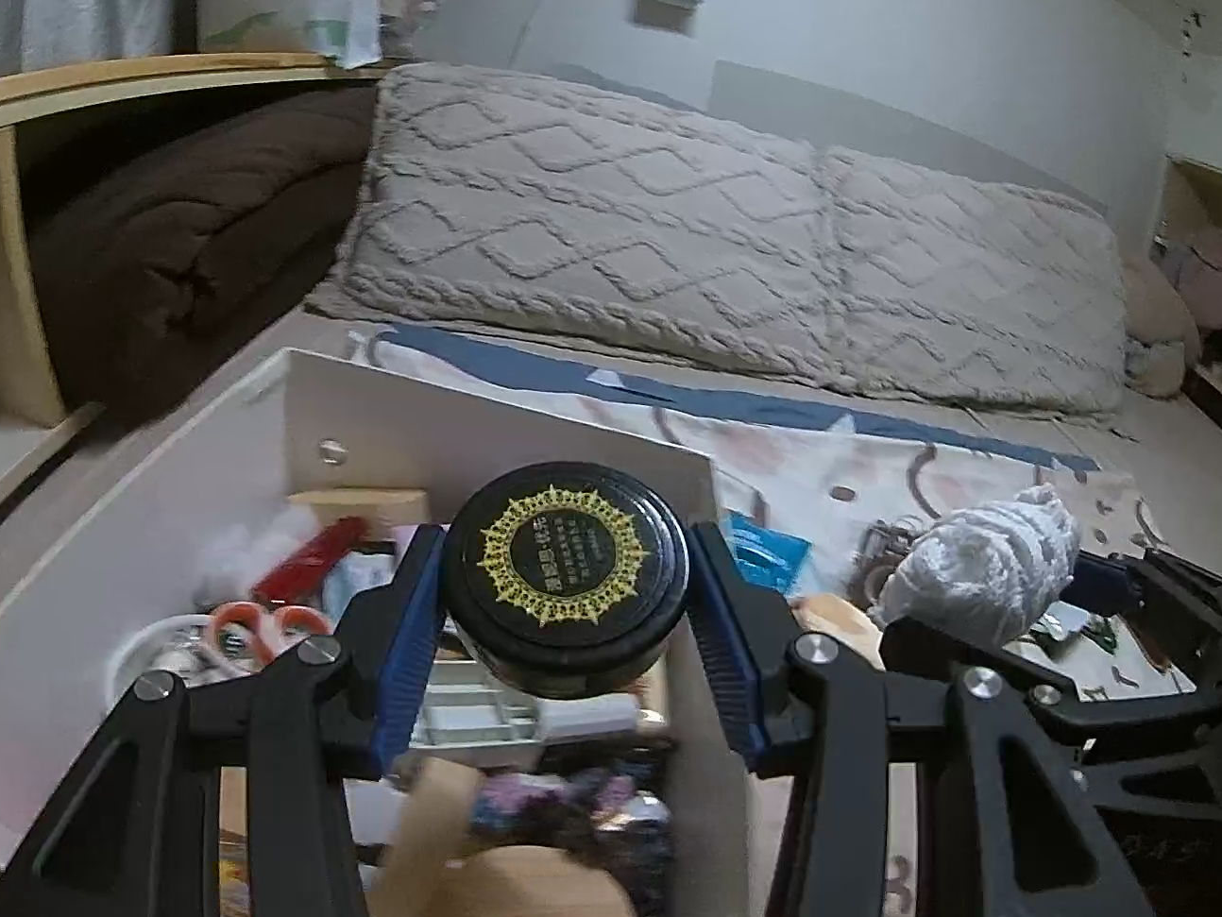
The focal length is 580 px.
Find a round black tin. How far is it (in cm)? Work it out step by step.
Pixel: (565, 573)
Opposite edges: (441, 568), (685, 591)
Size in pixels = √((685 − 441)² + (591 − 568)²) = 245 px
True size ≈ 4.5 cm
Depth = focal length × true size / size in pixels = 580 × 4.5 / 245 = 10.7 cm
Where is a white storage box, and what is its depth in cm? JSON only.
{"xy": [94, 526], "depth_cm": 17.1}
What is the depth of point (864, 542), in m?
0.36
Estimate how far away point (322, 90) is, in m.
0.66
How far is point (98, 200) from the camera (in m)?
0.37
